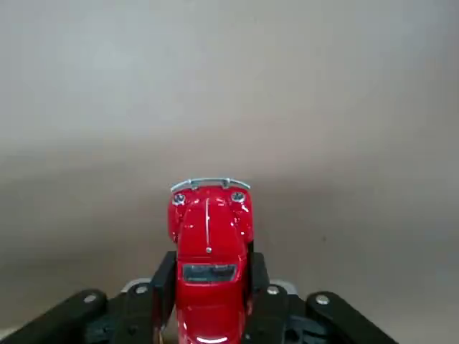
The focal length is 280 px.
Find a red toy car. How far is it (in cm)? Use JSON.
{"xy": [211, 221], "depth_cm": 13.2}
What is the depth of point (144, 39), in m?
0.338
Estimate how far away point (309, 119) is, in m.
0.361
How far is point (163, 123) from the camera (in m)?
0.360
